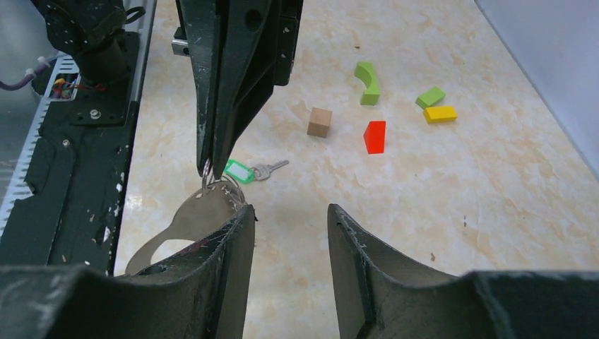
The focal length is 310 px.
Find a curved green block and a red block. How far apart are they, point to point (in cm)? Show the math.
Curved green block: pixel (364, 73), depth: about 51.9 cm
Red block: pixel (375, 130), depth: about 44.7 cm
Difference across the image: about 10.6 cm
Depth difference = 51.9 - 44.7 = 7.2 cm
Total distance = sqrt(difference across the image^2 + depth difference^2) = sqrt(10.6^2 + 7.2^2) = 12.8 cm
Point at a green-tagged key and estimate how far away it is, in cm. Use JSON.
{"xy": [242, 173], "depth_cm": 41.6}
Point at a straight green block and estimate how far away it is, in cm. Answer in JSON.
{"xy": [429, 99], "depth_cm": 51.4}
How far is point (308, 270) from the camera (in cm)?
36.4
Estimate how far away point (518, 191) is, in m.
0.46
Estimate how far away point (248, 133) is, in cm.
45.4
